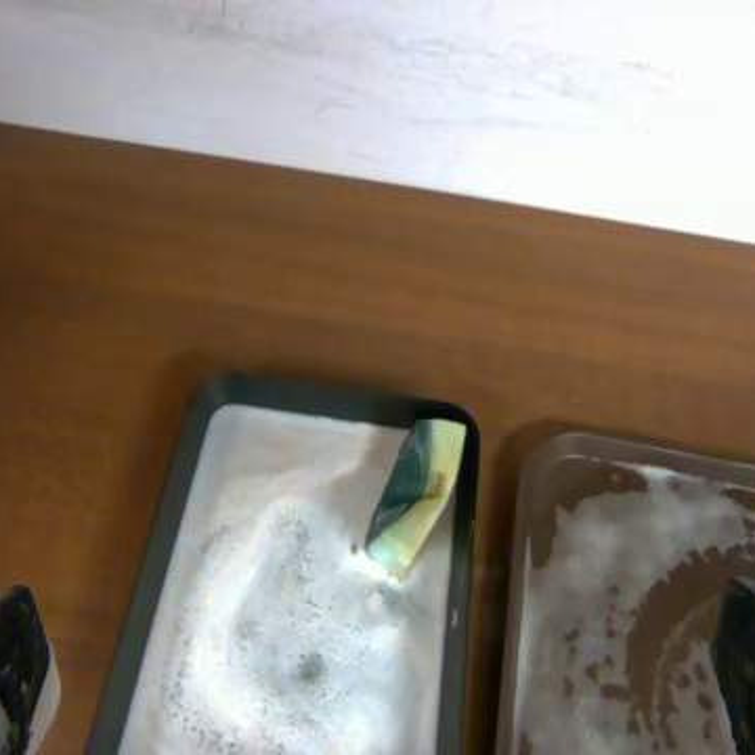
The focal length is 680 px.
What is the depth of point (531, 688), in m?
0.398
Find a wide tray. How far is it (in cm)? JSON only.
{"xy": [240, 389], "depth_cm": 46.4}
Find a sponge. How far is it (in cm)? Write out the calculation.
Location: (420, 483)
Edge pixels: (385, 567), (448, 420)
Apparent span = √((448 - 385)² + (567 - 420)²) = 160 px
Actual span ≈ 9.6 cm
Distance = focal length × actual span / apparent span = 680 × 9.6 / 160 = 40.8 cm
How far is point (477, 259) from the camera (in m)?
0.558
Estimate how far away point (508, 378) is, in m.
0.504
